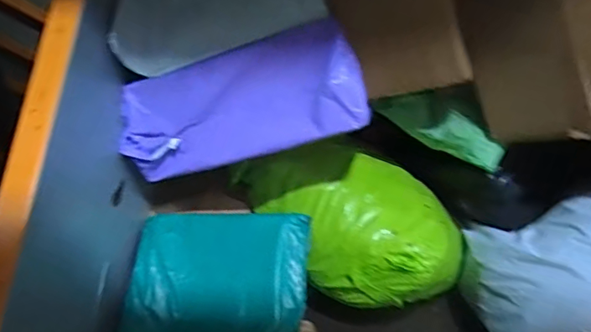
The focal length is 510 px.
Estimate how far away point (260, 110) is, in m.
0.606
